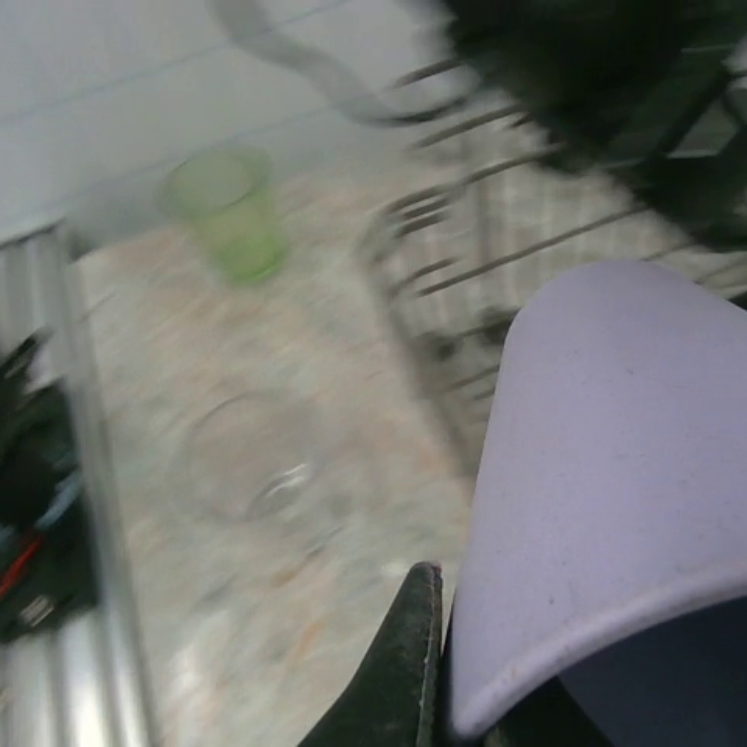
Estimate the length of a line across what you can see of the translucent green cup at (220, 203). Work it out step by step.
Actual size: about 11.2 cm
Opposite edges: (209, 149), (236, 282)
Size in the image = sqrt((236 - 209)^2 + (282 - 149)^2) = 136 px
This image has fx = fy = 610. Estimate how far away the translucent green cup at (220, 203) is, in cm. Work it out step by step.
Depth = focal length * actual size / size in the image = 610 * 11.2 / 136 = 50.2 cm
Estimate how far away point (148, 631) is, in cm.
38.2
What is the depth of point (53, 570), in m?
0.401
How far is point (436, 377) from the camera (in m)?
0.472
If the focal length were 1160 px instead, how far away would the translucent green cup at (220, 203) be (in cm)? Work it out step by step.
Depth = focal length * actual size / size in the image = 1160 * 11.2 / 136 = 95.5 cm
